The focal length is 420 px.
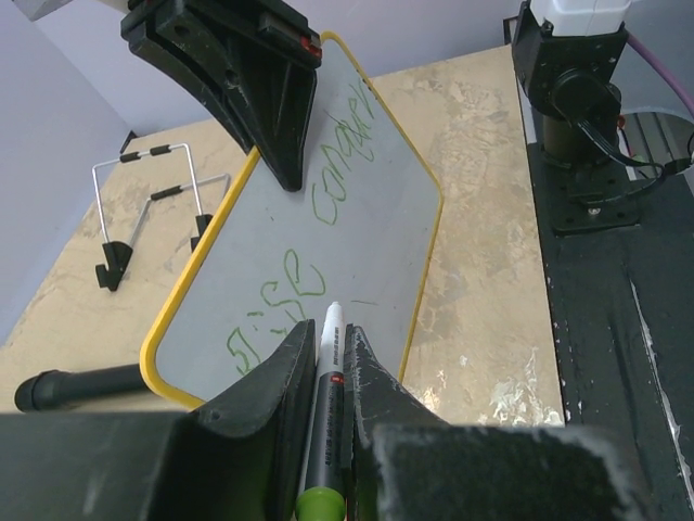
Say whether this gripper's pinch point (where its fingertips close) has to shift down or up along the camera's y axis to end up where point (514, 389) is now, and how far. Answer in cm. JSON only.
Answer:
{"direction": "down", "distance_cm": 7.2}

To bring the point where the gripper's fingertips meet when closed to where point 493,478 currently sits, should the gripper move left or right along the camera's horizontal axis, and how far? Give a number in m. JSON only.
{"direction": "right", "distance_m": 0.019}

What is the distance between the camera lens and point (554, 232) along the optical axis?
0.39m

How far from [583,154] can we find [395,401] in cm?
39.1

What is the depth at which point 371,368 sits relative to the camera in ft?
0.33

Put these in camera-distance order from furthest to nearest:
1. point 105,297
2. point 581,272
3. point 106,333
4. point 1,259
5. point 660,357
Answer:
point 1,259, point 105,297, point 106,333, point 581,272, point 660,357

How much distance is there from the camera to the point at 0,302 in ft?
2.00

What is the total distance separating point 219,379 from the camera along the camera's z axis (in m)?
0.23

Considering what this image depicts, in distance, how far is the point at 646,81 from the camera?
0.45 m

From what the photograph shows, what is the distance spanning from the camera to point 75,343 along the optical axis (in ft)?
1.75

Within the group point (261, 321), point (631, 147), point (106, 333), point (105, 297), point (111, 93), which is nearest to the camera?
point (261, 321)

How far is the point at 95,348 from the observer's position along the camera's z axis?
0.51m

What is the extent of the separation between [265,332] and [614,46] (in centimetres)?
31.9

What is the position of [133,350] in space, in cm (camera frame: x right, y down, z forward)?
(-25.7, 10.0, 49.1)

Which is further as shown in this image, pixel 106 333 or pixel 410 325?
pixel 106 333

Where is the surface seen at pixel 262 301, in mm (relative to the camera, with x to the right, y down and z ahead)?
(-55, 22, 254)

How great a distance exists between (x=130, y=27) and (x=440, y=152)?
14.04 inches

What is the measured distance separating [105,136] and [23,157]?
16.9cm

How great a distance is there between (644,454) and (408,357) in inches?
6.98

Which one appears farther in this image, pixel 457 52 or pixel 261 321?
pixel 457 52

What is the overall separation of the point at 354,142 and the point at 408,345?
0.591 ft

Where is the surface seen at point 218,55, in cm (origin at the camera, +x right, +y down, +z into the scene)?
(-7.3, -11.2, 22.5)

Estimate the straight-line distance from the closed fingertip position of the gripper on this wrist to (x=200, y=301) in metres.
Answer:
0.10

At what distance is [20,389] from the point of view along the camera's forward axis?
452 millimetres

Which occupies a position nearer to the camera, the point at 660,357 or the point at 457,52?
the point at 660,357

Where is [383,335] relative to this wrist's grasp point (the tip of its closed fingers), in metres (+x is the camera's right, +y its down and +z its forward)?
(0.032, 0.034, 0.199)

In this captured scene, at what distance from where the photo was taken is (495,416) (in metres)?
0.32
